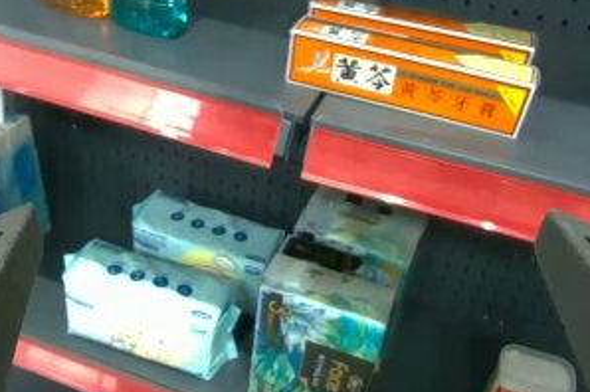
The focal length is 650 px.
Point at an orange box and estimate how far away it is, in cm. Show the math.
Pixel: (468, 88)
Edge pixels: (292, 45), (529, 103)
Apparent size = √((529 - 292)² + (103 - 45)²) = 244 px
True size ≈ 18.2 cm
Depth = focal length × true size / apparent size = 650 × 18.2 / 244 = 48.5 cm
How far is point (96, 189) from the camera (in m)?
0.97
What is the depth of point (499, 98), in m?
0.48
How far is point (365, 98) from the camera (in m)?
0.52
